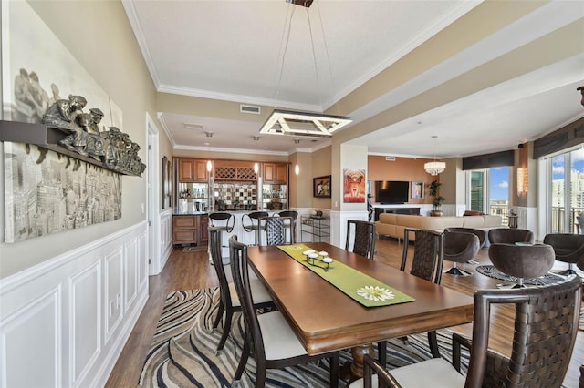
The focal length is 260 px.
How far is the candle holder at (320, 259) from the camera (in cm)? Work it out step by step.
Endpoints: (302, 252), (333, 262)
True span ≈ 29.0 cm
Apparent span = sqrt((333 - 302)^2 + (262 - 252)^2) = 33 px
Depth = focal length * true span / apparent span = 260 * 29.0 / 33 = 228.5 cm
